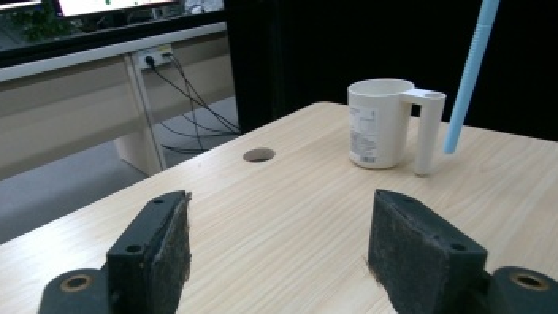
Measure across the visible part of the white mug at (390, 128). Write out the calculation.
Actual size ≈ 10.8 cm
Endpoints: (385, 167), (398, 80)
Size in the image = √((398 − 385)² + (167 − 80)²) = 88 px
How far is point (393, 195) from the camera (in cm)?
9.9
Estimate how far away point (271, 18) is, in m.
1.369
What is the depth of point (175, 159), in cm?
200.1
